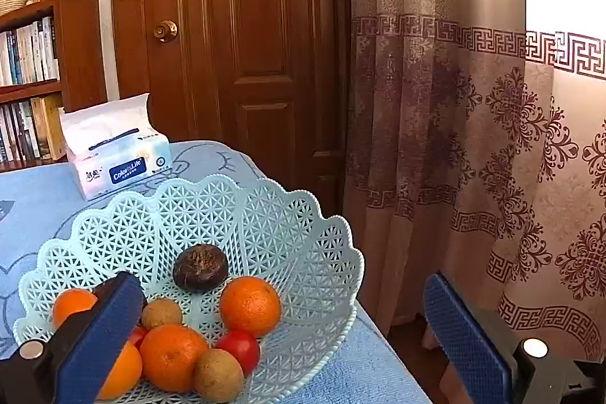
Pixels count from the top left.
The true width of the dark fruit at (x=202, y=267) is 4.0 centimetres.
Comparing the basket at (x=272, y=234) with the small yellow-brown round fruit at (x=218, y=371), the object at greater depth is the basket.
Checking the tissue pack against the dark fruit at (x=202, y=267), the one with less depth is the dark fruit.
